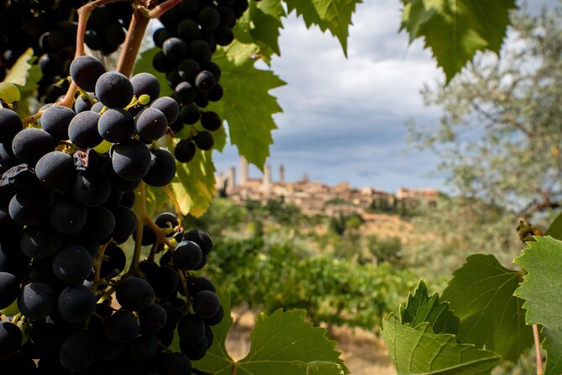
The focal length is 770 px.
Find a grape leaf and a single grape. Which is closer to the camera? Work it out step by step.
Grape leaf: at (274, 346), depth ≈ 30.8 cm
Single grape: at (32, 145), depth ≈ 24.5 cm
Compare the depths: 24.5 < 30.8
Closer: single grape
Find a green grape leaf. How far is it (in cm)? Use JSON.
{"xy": [246, 101], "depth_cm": 43.2}
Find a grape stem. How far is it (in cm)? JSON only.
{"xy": [139, 228], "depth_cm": 28.3}
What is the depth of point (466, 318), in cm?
35.3
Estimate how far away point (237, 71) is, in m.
0.422
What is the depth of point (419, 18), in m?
0.535
